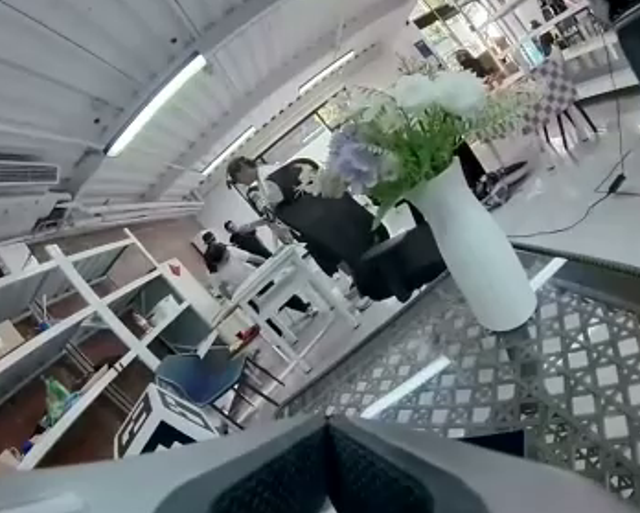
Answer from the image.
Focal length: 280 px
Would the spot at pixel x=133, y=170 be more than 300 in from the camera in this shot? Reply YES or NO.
NO
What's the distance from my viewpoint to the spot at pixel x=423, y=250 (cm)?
102.5 cm
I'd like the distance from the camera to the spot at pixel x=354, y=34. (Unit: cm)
381.9 cm
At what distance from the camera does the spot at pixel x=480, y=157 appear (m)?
2.523 m
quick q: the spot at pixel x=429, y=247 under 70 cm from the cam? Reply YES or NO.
NO
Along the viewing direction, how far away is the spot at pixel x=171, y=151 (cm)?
374.7 cm
